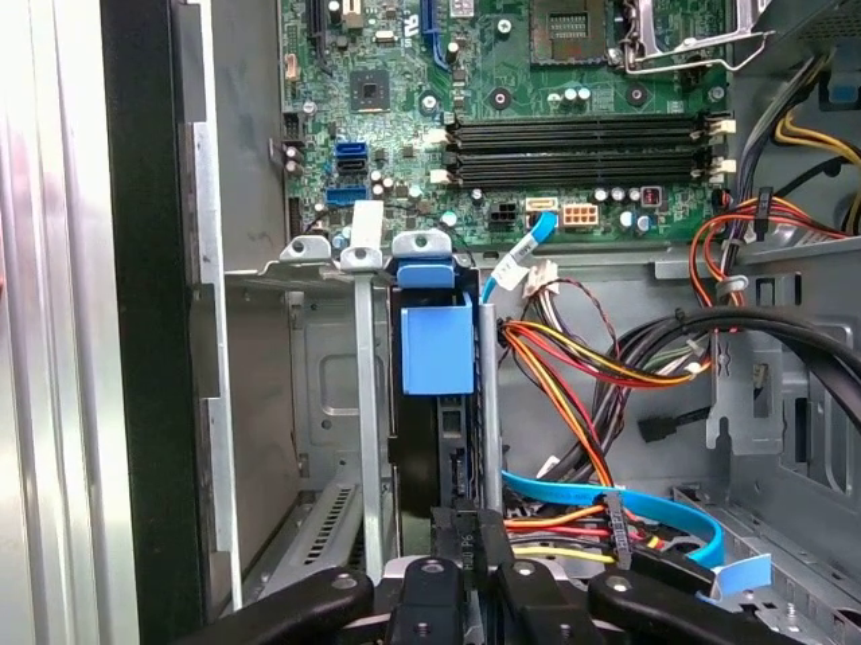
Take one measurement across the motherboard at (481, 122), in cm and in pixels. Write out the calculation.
Actual span ≈ 23.1 cm
Edges: (285, 126), (714, 119)
Apparent span = sqrt((714 - 285)^2 + (126 - 119)^2) = 429 px
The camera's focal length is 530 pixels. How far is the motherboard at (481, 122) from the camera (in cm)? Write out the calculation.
Depth = focal length * actual span / apparent span = 530 * 23.1 / 429 = 28.5 cm
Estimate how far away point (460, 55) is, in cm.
29.3
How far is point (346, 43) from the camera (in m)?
0.288
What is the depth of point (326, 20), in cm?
29.0
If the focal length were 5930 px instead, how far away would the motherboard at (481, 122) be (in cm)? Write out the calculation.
Depth = focal length * actual span / apparent span = 5930 * 23.1 / 429 = 319.3 cm
